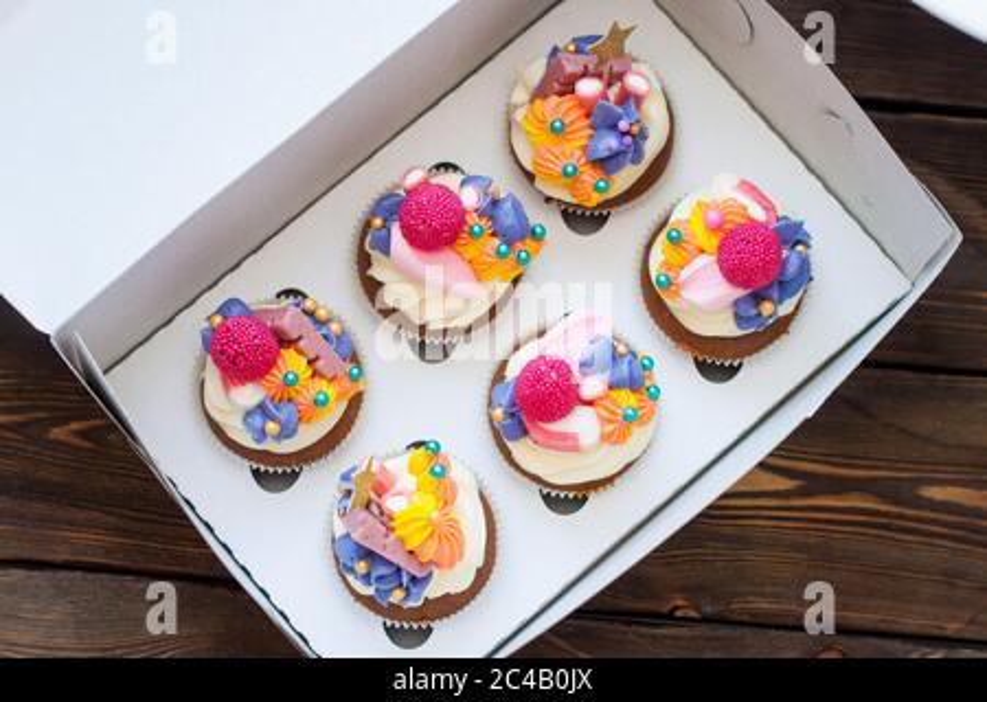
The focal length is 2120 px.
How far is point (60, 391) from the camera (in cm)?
86.3
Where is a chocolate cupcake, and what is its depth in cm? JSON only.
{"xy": [444, 253], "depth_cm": 81.8}
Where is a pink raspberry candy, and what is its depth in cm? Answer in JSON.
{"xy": [430, 216], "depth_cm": 79.9}
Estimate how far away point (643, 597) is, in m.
0.87
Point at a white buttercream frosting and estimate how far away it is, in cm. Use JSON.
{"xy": [694, 312], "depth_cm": 82.5}
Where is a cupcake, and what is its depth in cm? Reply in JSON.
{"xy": [591, 123], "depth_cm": 82.3}
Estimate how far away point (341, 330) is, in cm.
82.7
